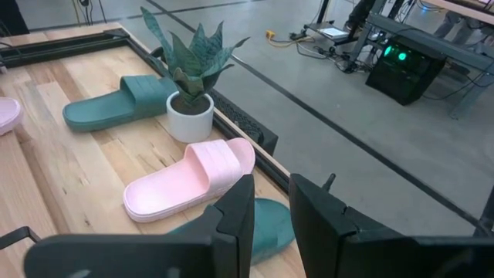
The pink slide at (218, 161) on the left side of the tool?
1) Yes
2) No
1
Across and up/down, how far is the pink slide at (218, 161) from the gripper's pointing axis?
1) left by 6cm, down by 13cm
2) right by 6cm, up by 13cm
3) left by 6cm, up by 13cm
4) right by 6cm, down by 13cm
1
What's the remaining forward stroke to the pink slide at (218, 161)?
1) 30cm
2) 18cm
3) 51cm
1
